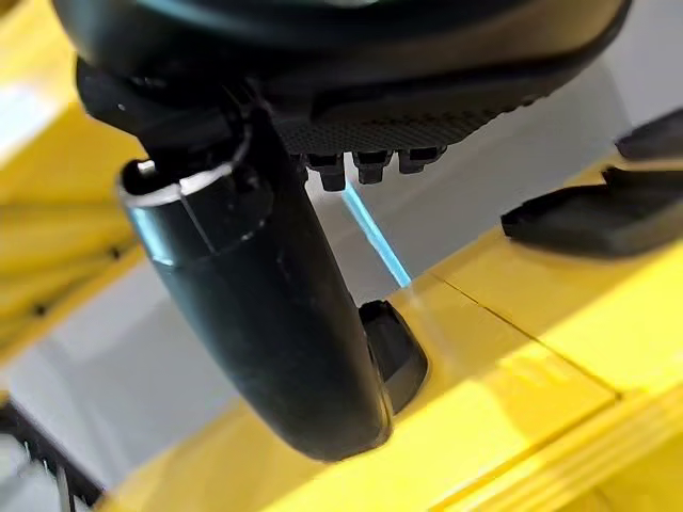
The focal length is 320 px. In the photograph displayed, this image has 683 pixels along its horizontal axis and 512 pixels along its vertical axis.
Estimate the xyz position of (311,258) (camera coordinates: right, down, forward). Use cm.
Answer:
(-0.7, -0.2, 6.9)

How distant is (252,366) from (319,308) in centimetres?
1.9

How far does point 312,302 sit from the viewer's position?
0.227ft

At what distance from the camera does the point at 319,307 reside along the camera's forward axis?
7.1 centimetres

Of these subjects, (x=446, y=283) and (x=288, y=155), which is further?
(x=446, y=283)

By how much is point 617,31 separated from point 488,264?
0.512 meters

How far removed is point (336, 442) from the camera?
0.279 ft

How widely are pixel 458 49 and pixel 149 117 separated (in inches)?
2.02

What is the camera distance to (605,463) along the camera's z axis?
211 mm

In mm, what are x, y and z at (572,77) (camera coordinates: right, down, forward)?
(42, -34, 58)

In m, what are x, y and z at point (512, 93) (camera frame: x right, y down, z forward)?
(0.031, -0.032, 0.059)

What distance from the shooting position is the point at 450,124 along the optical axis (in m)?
0.069

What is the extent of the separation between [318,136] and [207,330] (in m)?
0.048

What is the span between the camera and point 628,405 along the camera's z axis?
0.715 ft

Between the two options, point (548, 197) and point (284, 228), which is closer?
point (284, 228)

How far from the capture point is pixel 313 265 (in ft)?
0.227

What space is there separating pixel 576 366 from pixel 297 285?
0.296 metres

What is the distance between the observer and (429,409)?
12.78 inches

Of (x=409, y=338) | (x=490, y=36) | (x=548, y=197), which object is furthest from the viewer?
(x=548, y=197)

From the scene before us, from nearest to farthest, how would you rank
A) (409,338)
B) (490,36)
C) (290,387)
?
(490,36) → (290,387) → (409,338)

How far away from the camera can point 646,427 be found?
20.8 cm

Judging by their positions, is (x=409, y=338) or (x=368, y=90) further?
(x=409, y=338)

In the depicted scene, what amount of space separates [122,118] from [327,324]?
54 millimetres
